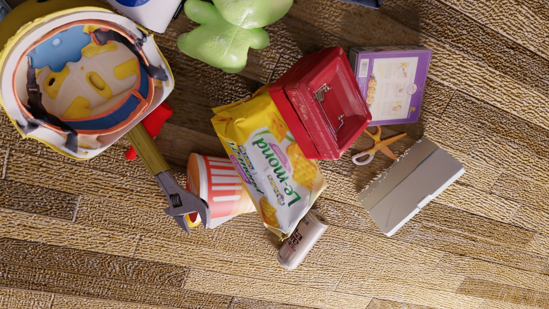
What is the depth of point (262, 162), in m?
0.644
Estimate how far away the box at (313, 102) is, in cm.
66.7
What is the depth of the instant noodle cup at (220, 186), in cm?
72.4
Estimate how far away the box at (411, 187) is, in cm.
79.7
